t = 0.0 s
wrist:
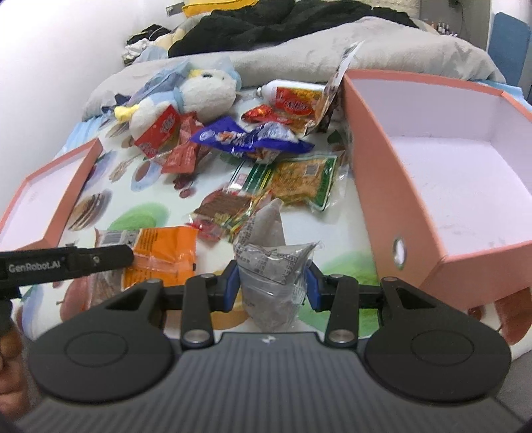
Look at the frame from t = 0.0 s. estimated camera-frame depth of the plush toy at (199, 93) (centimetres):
40.8
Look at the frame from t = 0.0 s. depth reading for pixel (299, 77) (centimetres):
51.8
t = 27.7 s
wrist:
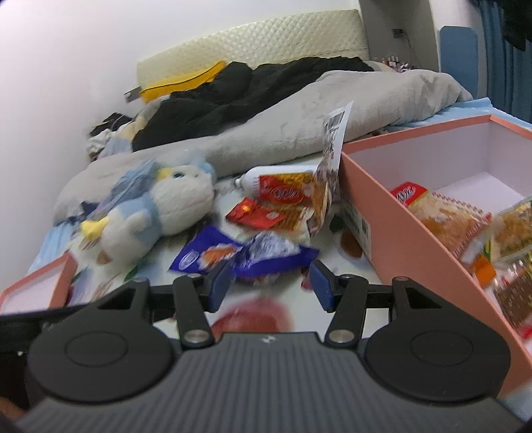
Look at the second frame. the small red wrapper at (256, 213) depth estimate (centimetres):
38.3
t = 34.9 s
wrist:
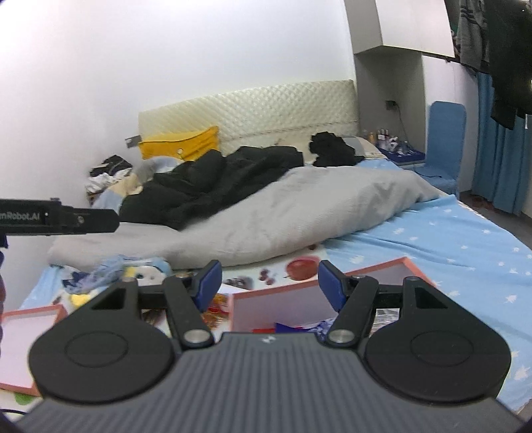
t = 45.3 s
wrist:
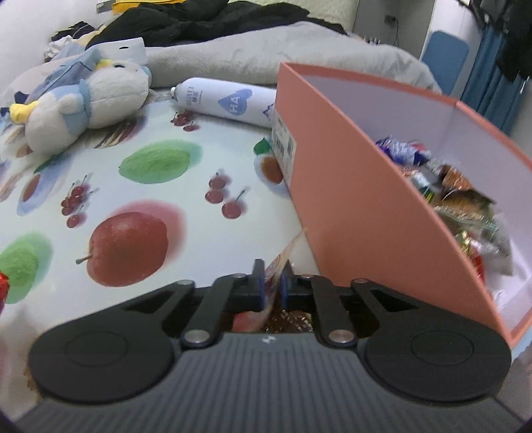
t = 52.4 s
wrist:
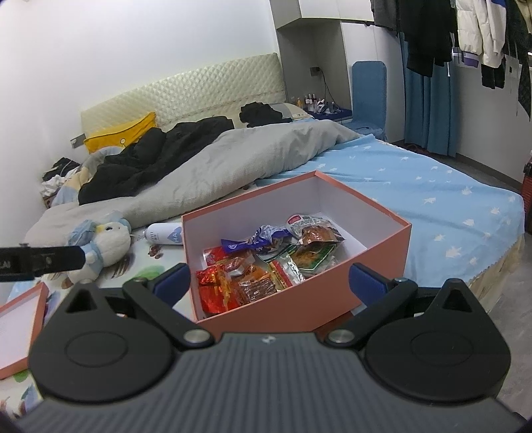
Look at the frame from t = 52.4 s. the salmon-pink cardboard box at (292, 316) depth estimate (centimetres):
27.9
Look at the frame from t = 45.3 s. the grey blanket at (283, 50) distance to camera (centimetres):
47.7
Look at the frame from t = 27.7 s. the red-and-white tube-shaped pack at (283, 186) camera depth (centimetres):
38.0
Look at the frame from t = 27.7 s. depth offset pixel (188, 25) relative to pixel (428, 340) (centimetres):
140.8
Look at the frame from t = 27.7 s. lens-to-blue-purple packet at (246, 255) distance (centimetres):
27.9
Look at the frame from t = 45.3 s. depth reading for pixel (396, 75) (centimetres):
57.3
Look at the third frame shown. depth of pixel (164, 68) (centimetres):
170.8
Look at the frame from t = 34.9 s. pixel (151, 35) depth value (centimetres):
156.6
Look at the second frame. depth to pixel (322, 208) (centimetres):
29.1
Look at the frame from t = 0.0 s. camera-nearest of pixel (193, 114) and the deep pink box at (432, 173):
deep pink box at (432, 173)
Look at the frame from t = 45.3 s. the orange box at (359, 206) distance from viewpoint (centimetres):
12.0
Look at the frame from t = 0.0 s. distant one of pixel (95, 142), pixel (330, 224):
pixel (95, 142)
